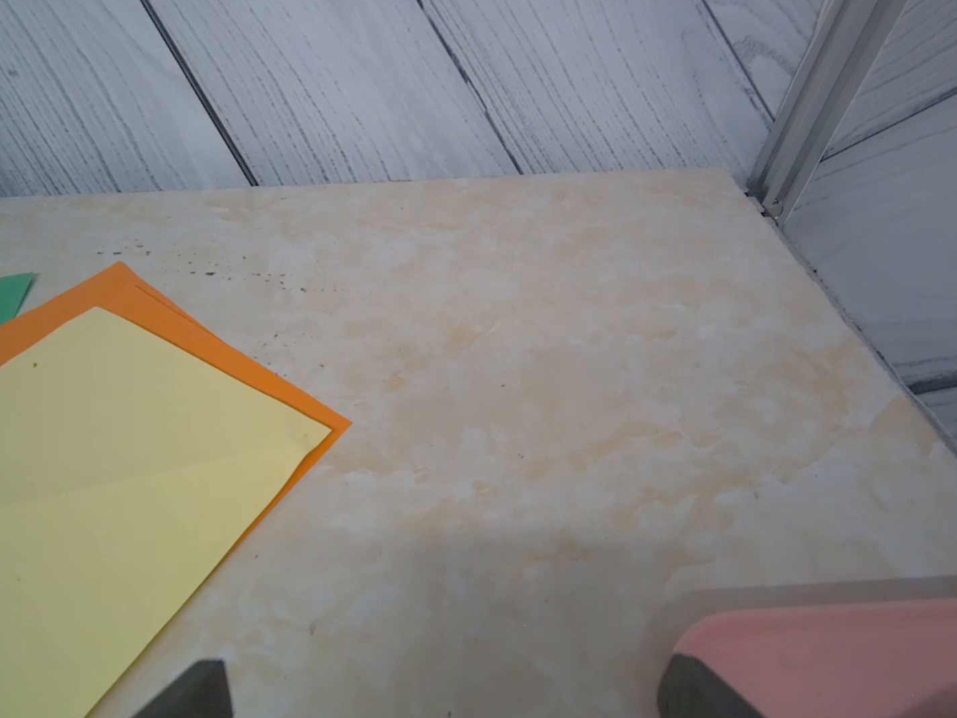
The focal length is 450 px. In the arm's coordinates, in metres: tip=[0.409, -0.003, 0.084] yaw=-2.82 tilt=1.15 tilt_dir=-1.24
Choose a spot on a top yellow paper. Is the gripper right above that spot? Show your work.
Top yellow paper: pixel (42, 512)
Where the gripper would land: (455, 716)
Gap right in the image ~ -0.177 m
Gap up in the image ~ 0.067 m
Image right, in the arm's axes = (cos(yaw), sin(yaw)) = (cos(-2.82), sin(-2.82)) = (-0.949, -0.316)
Image up, in the arm's axes = (-sin(yaw), cos(yaw)) = (0.316, -0.949)
Move = gap right * image right + gap up * image up = -0.177 * (-0.949, -0.316) + 0.067 * (0.316, -0.949) = (0.189, -0.008) m
Target = tip + move = (0.409, -0.003) + (0.189, -0.008) = (0.598, -0.011) m
Length of the move = sqrt(0.189**2 + (-0.008)**2) = 0.189 m
Lined up (within 0.02 m)? 0.189 >= 0.02, so no
